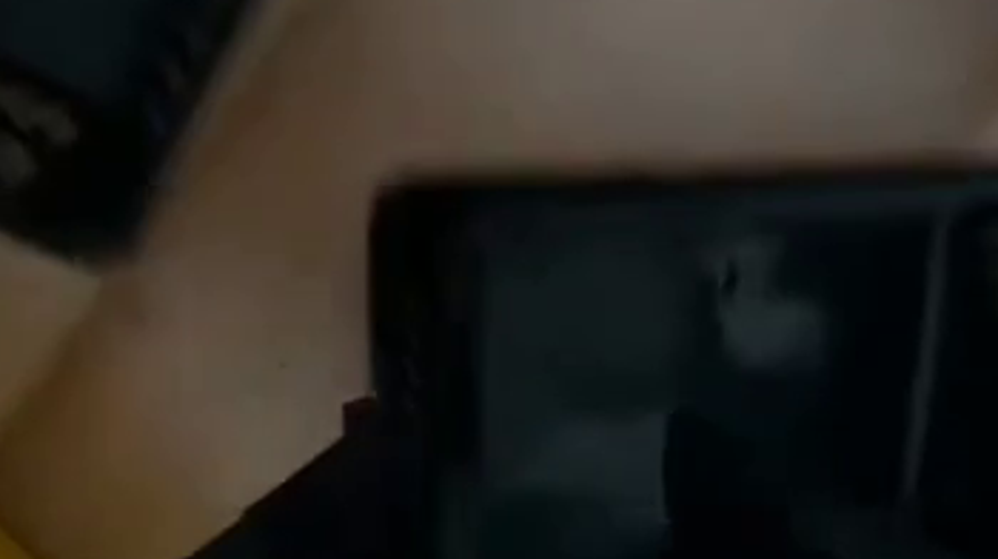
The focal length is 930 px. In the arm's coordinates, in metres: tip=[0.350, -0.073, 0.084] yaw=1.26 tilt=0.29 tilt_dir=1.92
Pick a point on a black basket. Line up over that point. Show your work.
Black basket: pixel (908, 349)
Going straight down, the gripper lands at: (424, 313)
Offset right in the picture ~ 0.105 m
Offset up in the picture ~ -0.009 m
Picture right, in the arm's axes = (cos(yaw), sin(yaw)) = (cos(1.26), sin(1.26)) = (0.306, 0.952)
Picture up, in the arm's axes = (-sin(yaw), cos(yaw)) = (-0.952, 0.306)
Move = offset right * picture right + offset up * picture up = 0.105 * (0.306, 0.952) + (-0.009) * (-0.952, 0.306) = (0.041, 0.097) m
New position = tip + move = (0.350, -0.073) + (0.041, 0.097) = (0.391, 0.024) m
Length of the move = sqrt(0.041**2 + 0.097**2) = 0.105 m
Lined up already (within 0.02 m)? 0.105 >= 0.02, so no
